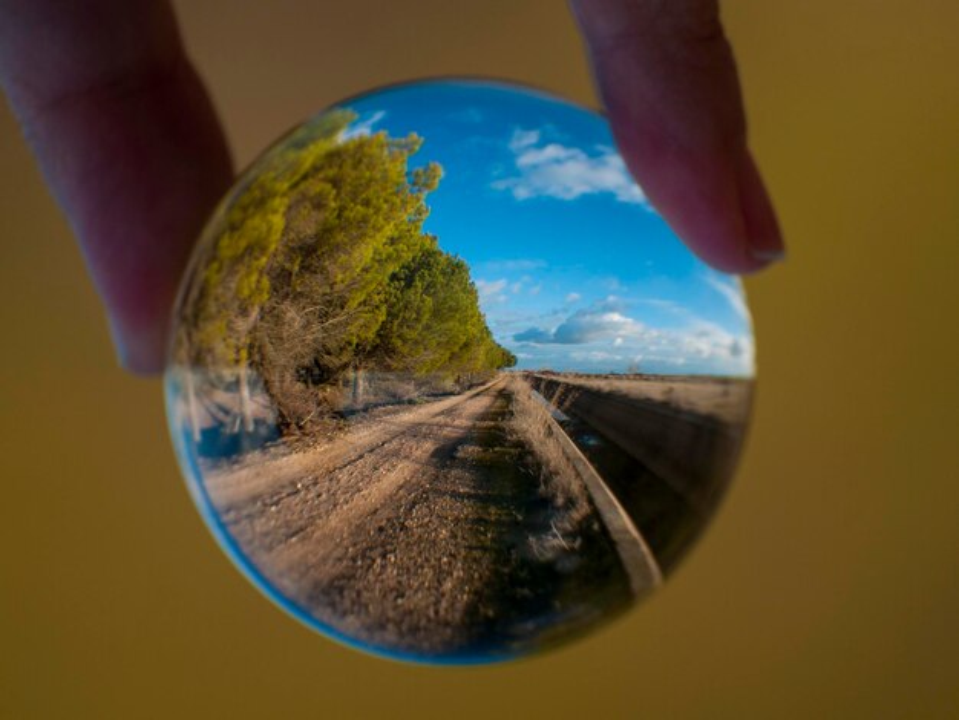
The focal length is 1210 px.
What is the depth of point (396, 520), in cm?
12.7
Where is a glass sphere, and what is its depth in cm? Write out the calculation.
Pixel: (455, 376)
Edges: (271, 150), (634, 601)
Apparent size = sqrt((634 - 271)^2 + (601 - 150)^2) = 579 px
Actual size ≈ 6.1 cm
Distance = focal length * actual size / apparent size = 1210 * 6.1 / 579 = 12.7 cm
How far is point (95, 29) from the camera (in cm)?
16.2
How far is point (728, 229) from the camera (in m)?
0.144
